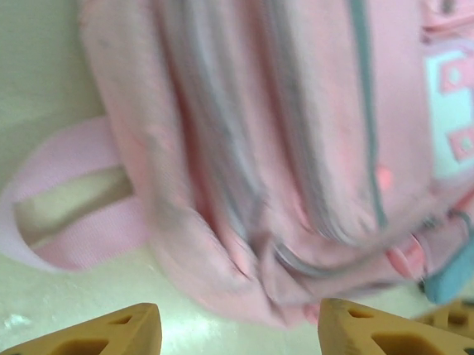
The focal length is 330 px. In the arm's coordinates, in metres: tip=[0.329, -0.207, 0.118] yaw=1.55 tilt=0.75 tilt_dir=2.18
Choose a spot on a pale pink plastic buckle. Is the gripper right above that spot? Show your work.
Pale pink plastic buckle: pixel (409, 266)
Going straight down, the gripper lands at: (124, 253)
Offset right in the picture: about 0.222 m
Offset up in the picture: about -0.031 m
Picture right, in the arm's axes = (cos(yaw), sin(yaw)) = (cos(1.55), sin(1.55)) = (0.021, 1.000)
Picture up, in the arm's axes = (-sin(yaw), cos(yaw)) = (-1.000, 0.021)
Move = offset right * picture right + offset up * picture up = 0.222 * (0.021, 1.000) + (-0.031) * (-1.000, 0.021) = (0.036, 0.221) m
Goal = tip + move = (0.329, -0.207) + (0.036, 0.221) = (0.365, 0.014) m
Distance to move = sqrt(0.036^2 + 0.221^2) = 0.224 m
Lined up (within 0.02 m)? 0.224 >= 0.02, so no
